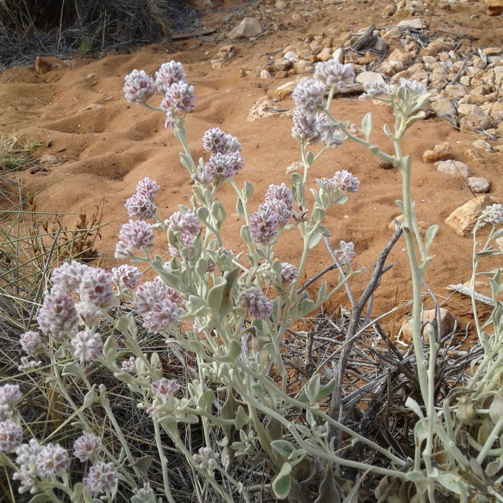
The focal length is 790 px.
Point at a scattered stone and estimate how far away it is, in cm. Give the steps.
Position in the image: (428, 319)
Endpoints: (402, 334), (454, 317)
Apparent span = √((454 - 402)² + (334 - 317)²) = 55 px
True span ≈ 6.3 cm
Distance = focal length · true span / apparent span = 790 · 6.3 / 55 = 90.5 cm
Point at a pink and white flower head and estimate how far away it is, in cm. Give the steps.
Position in the image: (56, 313)
Endpoints: (54, 336), (60, 289)
Apparent span = √((60 - 54)² + (336 - 289)²) = 47 px
True span ≈ 3.0 cm
Distance = focal length · true span / apparent span = 790 · 3.0 / 47 = 50.4 cm
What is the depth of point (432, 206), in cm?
117.4
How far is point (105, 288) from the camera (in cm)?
48.9
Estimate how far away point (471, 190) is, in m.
1.220
